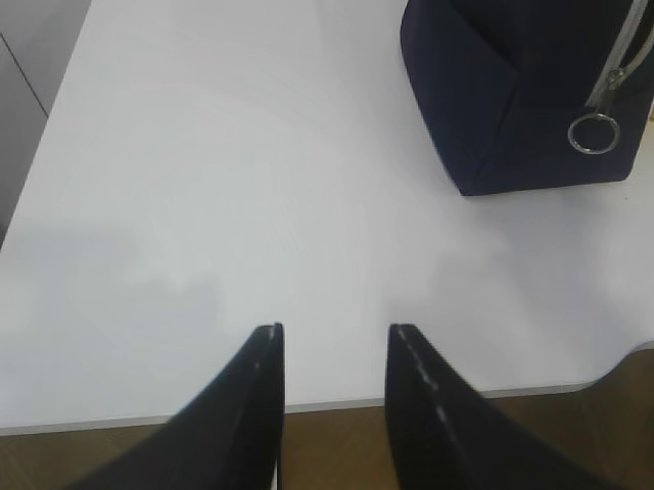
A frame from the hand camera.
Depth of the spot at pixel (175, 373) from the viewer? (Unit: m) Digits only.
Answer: 0.324
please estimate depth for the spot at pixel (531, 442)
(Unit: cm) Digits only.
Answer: 7.2
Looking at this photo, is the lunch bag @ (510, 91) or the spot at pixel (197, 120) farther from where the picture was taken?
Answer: spot at pixel (197, 120)
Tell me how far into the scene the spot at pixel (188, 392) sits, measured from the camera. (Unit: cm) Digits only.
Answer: 31.6
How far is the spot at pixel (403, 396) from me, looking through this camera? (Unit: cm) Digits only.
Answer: 9.9
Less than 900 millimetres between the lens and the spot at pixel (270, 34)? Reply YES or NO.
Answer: YES
